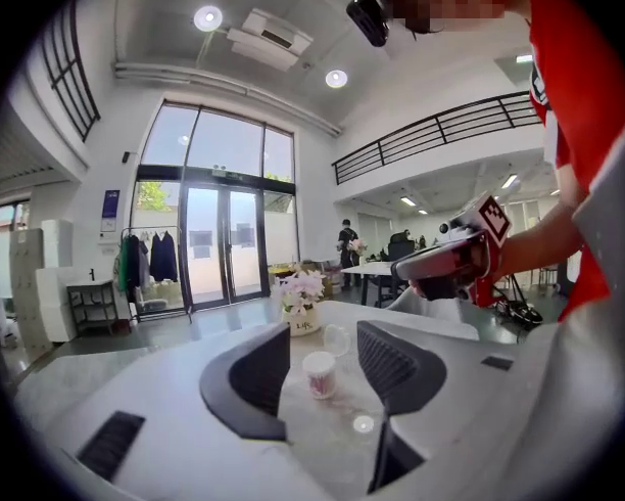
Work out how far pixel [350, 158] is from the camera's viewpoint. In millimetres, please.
3592 millimetres
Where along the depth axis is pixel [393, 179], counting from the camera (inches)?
110.3 inches
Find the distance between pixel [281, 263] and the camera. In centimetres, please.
323.9 centimetres
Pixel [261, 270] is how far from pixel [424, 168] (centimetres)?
370.1 centimetres
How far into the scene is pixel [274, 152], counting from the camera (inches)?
123.3 inches
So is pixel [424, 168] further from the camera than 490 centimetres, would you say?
nope
